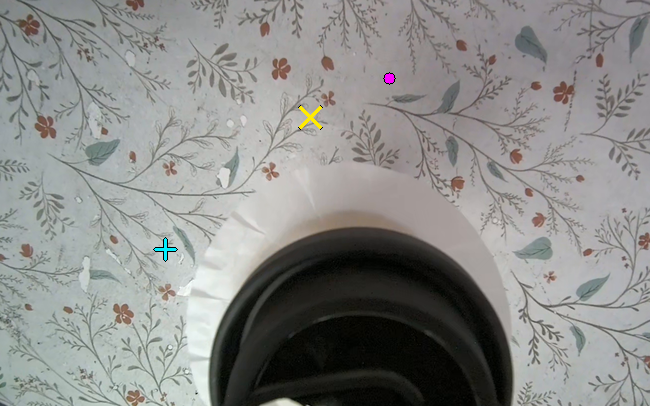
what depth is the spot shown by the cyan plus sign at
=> ~12.6 inches
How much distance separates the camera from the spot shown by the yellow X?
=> ~11.8 inches
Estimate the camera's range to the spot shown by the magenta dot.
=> ~11.4 inches
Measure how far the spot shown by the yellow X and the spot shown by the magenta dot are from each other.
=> ~2.9 inches
